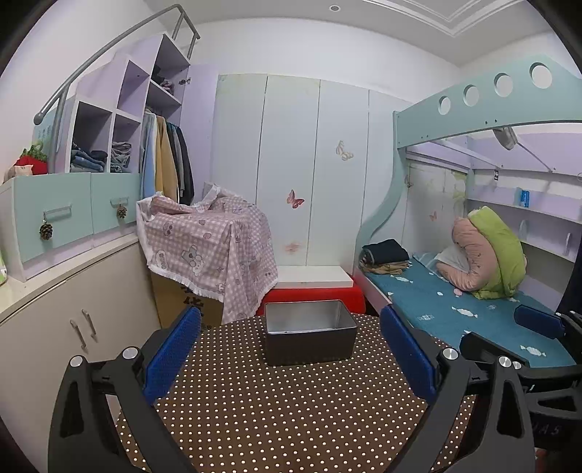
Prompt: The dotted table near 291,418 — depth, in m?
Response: ~0.22 m

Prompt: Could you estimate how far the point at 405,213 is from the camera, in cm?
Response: ~168 cm

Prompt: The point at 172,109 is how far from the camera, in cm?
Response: ~126 cm

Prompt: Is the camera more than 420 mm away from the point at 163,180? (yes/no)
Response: Yes

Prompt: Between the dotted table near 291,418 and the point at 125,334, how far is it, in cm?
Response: ~83 cm

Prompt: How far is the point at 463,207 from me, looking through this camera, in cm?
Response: ~170 cm

